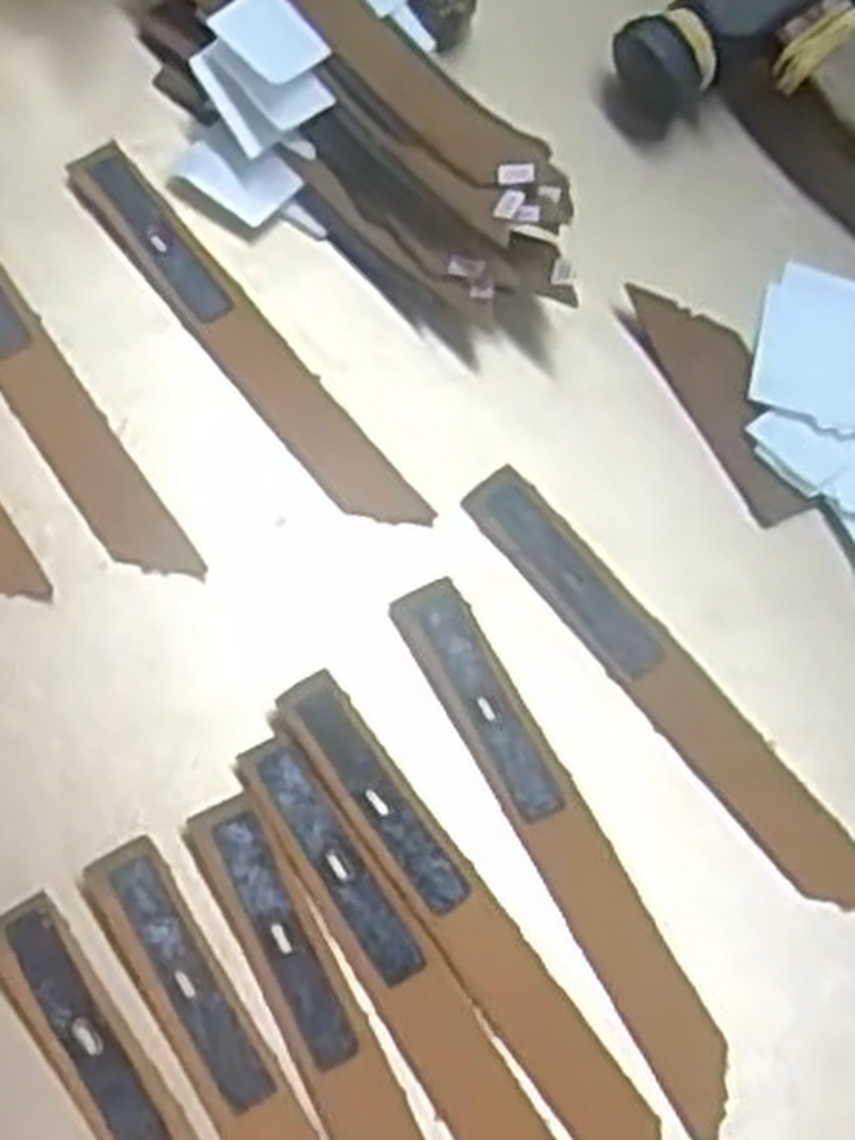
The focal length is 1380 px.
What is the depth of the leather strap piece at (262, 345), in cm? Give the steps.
Edge pixels: (83, 156), (399, 524)
Real span ≈ 11.8 cm
Span in pixels = √((399 − 83)² + (524 − 156)²) = 485 px
Distance = focal length × real span / span in pixels = 1380 × 11.8 / 485 = 33.6 cm
